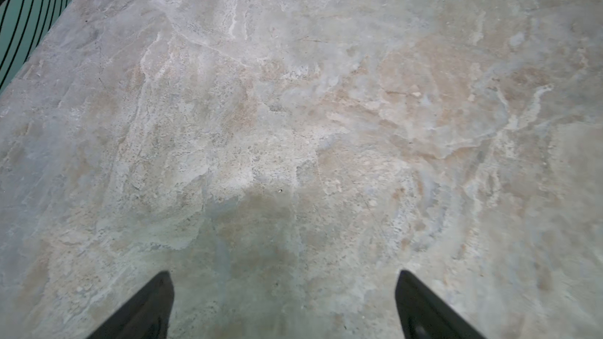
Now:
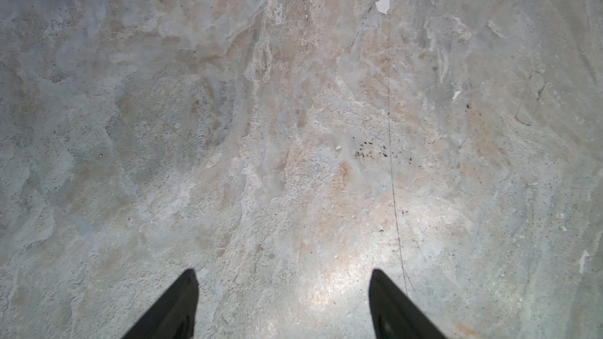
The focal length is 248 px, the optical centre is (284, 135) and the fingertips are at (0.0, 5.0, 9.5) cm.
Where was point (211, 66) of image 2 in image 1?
[426, 163]
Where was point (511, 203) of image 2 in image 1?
out of view
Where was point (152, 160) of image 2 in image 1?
[332, 226]
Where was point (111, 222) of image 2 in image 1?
[254, 275]
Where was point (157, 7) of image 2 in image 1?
[383, 96]
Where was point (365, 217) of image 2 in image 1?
out of view
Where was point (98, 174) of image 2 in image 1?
[268, 208]
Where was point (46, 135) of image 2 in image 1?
[241, 146]
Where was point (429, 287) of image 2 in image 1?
out of view
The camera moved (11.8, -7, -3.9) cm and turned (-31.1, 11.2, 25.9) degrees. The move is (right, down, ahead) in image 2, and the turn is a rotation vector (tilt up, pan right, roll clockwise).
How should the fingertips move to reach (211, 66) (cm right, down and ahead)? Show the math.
Match in image 1: (426, 163)
Lens distortion: small
Corrected for the turn = (426, 163) rotated by (31.1, -11.2, -25.9) degrees = (351, -32)
Disparity in x = 351 - 211 = 140 px
Pixels from centre = 351 - 284 = 67 px
Depth = (focal length · move right - pixels from centre · move ahead) / disparity = (248 · 11.8 - 67 · (-3.9)) / 140 = (2926.4 - (-261.3)) / 140 = 3187.7 / 140 = 22.8 cm
Right of the camera ≈ -6.7 cm
Down from the camera ≈ -6.0 cm
From the fingertips = (right, down, depth) - fingertips = (-6.7, -6.0, 22.8) - (0.0, 5.0, 9.5) = (-6.7, -11.0, 13.3) cm
Between the fingers? no
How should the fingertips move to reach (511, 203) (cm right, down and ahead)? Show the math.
Match in image 1: out of view, so can't triangulate
Depth ≈ 24.4 cm
Right of the camera ≈ 22.3 cm
Down from the camera ≈ 6.2 cm
From the fingertips = (right, down, depth) - fingertips = (22.3, 6.2, 24.4) - (0.0, 5.0, 9.5) = (22.3, 1.2, 14.9) cm
Between the fingers? no
